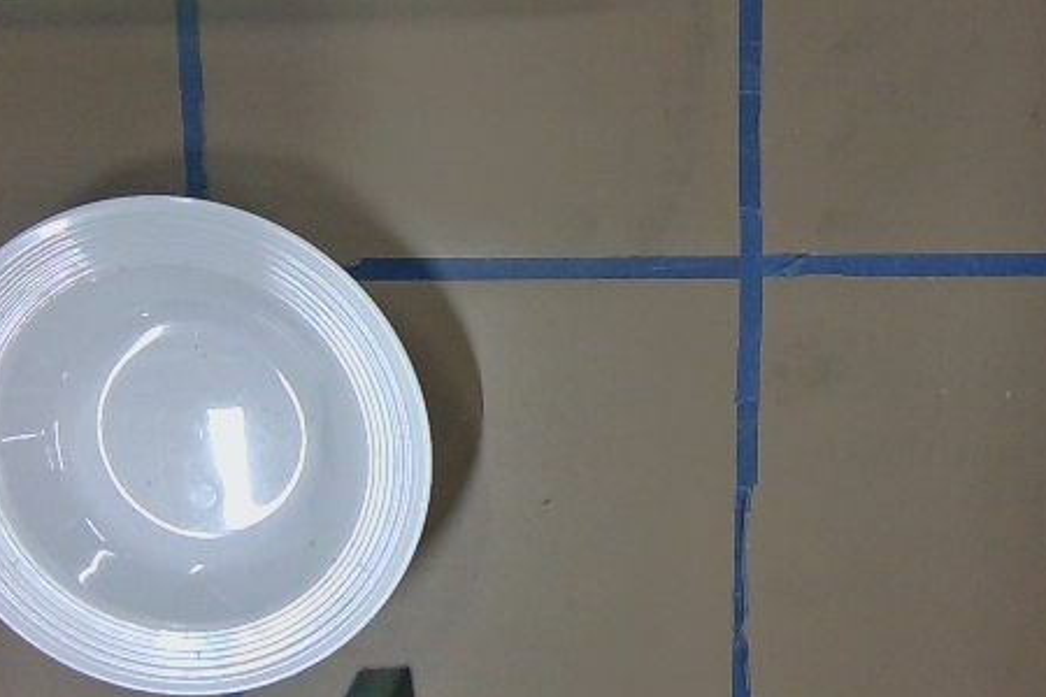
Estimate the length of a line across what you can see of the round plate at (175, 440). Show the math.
Real size ~ 22.4 cm
Edges: (173, 198), (173, 693)
Size in the image = 693 - 198 = 495 px
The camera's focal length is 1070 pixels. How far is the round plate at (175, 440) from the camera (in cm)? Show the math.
Distance from the camera = focal length * real size / size in the image = 1070 * 22.4 / 495 = 48.4 cm
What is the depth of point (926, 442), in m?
0.49
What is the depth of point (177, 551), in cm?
49.5
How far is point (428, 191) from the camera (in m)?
0.47
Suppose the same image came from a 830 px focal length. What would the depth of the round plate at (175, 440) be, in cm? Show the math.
Distance from the camera = focal length * real size / size in the image = 830 * 22.4 / 495 = 37.6 cm
